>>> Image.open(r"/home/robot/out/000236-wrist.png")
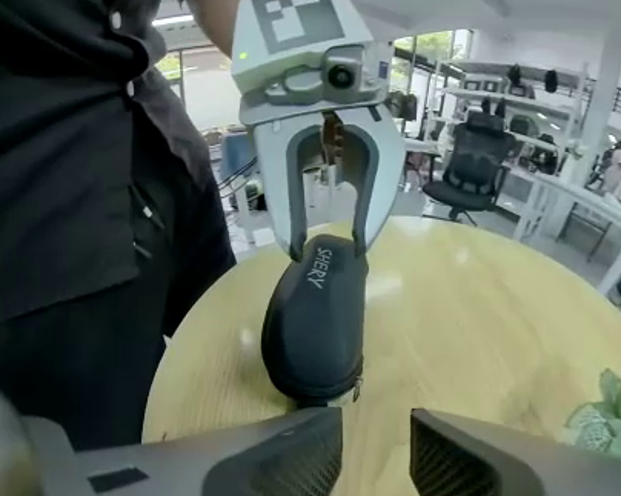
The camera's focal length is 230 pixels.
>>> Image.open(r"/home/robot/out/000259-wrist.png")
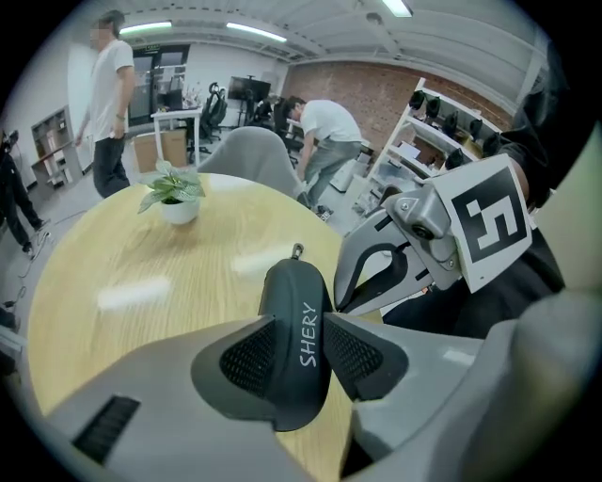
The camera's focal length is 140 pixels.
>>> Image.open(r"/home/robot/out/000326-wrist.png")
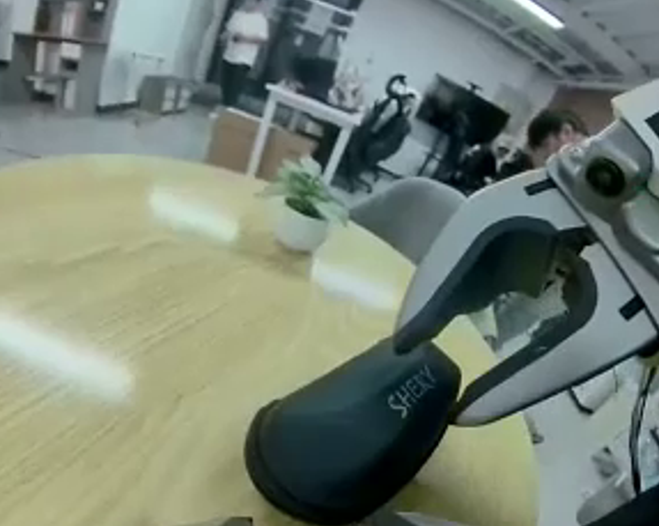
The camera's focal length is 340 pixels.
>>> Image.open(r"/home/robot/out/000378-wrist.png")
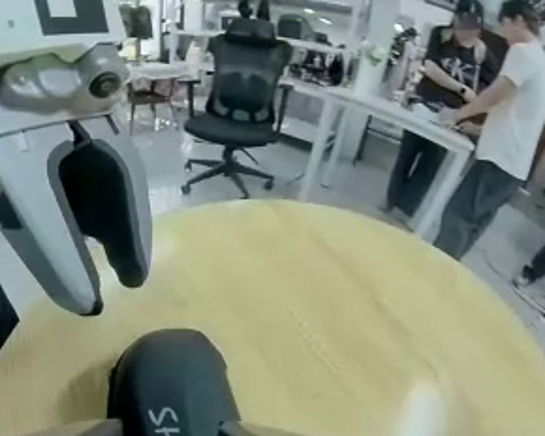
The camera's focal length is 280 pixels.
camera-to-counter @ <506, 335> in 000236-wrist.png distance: 162 millimetres
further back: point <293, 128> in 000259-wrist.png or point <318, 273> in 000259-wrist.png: point <293, 128> in 000259-wrist.png
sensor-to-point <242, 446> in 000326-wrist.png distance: 165 millimetres
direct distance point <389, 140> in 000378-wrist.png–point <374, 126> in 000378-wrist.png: 216 millimetres
